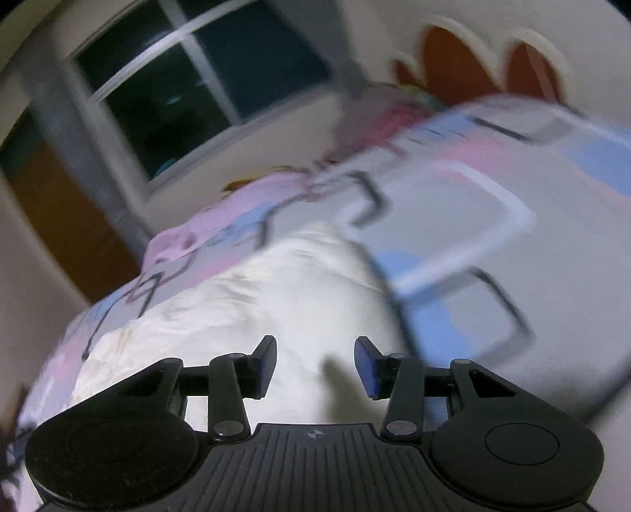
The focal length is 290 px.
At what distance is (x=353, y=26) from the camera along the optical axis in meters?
1.529

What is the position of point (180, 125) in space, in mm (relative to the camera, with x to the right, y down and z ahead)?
(-998, -1082, 1768)

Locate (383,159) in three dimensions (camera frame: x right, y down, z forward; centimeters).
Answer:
(16.8, -29.8, 70.9)

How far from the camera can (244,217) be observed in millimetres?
807

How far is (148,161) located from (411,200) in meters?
2.085

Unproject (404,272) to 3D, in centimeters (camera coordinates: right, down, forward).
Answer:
(11.5, -0.2, 38.2)

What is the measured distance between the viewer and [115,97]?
1516mm

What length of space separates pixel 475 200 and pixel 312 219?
32.8 cm

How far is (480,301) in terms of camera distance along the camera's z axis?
0.294 meters

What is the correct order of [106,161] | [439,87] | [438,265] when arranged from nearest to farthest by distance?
[438,265] < [439,87] < [106,161]

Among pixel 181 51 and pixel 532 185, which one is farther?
pixel 181 51

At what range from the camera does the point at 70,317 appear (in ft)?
6.584

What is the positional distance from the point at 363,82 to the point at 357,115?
0.433 metres

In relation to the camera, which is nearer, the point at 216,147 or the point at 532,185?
the point at 532,185

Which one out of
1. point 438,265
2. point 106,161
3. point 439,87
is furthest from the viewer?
point 106,161

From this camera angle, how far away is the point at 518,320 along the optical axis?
0.830 ft

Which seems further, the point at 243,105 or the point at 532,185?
the point at 243,105

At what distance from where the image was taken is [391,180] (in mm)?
596

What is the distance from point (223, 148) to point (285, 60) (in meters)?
0.786

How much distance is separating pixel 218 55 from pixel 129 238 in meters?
1.492

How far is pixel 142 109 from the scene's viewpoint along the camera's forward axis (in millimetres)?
1633

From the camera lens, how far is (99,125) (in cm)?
156.7

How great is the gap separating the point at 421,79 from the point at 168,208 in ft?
6.445
